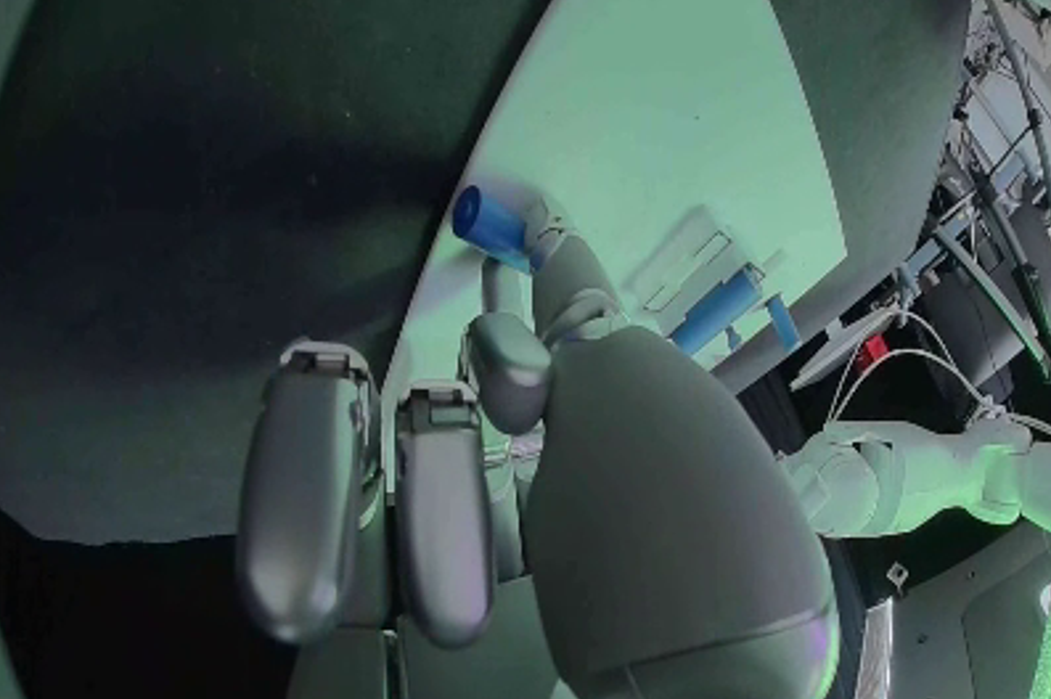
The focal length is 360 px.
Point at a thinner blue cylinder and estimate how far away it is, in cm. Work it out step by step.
Position in the image: (480, 218)
Edges: (456, 205), (523, 248)
Apparent size = √((523 − 456)² + (248 − 205)²) = 80 px
True size ≈ 2.5 cm
Depth = focal length × true size ÷ apparent size = 360 × 2.5 ÷ 80 = 11.2 cm
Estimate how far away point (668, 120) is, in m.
0.114
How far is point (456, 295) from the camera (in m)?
0.144
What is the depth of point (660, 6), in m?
0.080
